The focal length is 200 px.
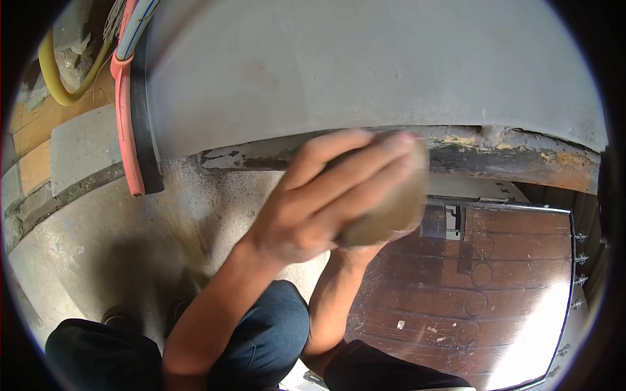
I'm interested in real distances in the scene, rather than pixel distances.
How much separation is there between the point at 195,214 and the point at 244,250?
0.512 ft

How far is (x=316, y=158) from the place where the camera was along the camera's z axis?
0.122m

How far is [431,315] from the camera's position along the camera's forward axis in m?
0.513

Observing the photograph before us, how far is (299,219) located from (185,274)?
495 mm

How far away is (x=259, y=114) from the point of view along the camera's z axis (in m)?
0.131

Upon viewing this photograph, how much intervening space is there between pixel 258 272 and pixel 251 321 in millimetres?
113

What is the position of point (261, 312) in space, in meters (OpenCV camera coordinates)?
(-0.061, 0.152, 0.228)

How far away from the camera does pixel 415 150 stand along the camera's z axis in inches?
4.72

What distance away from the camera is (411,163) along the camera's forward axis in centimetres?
12.0

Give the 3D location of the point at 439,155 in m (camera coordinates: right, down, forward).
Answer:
(0.091, -0.029, 0.115)

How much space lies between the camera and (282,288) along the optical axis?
26.7 cm

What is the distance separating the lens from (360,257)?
18.6 centimetres

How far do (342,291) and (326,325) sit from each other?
0.222 feet

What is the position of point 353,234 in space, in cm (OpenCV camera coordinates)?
(3.1, 2.5, 13.3)

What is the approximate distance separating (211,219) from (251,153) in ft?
0.540

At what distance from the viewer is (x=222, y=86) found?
0.456ft

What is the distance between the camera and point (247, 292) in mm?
176
